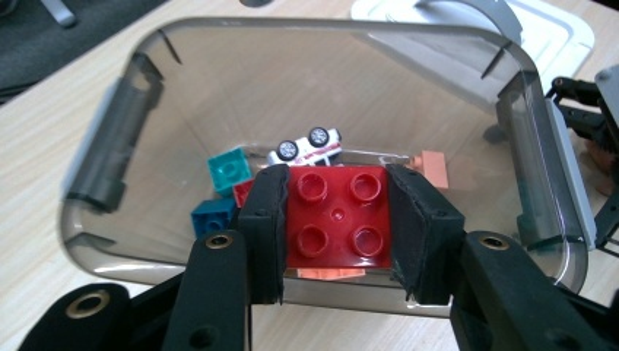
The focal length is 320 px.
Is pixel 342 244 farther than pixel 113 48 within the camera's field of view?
No

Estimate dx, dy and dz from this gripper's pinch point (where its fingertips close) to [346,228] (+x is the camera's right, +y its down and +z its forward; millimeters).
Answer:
(2, 9, -18)

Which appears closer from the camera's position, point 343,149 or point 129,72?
point 129,72

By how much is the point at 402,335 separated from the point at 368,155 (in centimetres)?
15.3

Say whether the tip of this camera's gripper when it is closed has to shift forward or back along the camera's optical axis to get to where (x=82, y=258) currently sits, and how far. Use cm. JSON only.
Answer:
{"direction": "forward", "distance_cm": 2.7}

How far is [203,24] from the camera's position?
205 mm

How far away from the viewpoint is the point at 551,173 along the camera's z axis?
5.91 inches

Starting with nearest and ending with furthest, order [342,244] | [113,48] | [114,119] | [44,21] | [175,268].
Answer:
[342,244]
[175,268]
[114,119]
[113,48]
[44,21]

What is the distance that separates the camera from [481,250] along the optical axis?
0.218 feet

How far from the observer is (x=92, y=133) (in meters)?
0.188

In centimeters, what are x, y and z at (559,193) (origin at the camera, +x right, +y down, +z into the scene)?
(11.5, 0.8, 14.4)

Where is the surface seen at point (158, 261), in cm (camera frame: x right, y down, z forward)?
(-6.7, 3.8, 13.9)

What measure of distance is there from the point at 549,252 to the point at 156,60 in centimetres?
24.0

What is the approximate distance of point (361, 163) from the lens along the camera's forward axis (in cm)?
29.6

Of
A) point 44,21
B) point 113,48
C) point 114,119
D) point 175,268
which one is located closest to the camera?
point 175,268

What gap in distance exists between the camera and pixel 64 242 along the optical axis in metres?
0.145

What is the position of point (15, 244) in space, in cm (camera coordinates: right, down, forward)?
(-26.2, 6.2, 28.1)

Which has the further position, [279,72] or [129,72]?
[279,72]

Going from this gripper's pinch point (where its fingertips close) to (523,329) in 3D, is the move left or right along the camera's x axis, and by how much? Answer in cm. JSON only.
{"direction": "right", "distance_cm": 2.3}

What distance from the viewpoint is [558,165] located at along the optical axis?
15.1cm

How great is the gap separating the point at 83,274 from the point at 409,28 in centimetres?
31.4

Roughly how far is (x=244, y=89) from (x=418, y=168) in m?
0.156

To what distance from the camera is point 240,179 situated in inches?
10.70

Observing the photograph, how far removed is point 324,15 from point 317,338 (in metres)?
0.355

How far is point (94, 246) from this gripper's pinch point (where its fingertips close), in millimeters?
114

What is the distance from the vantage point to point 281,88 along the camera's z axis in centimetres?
25.2

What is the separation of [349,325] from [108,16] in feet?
5.391
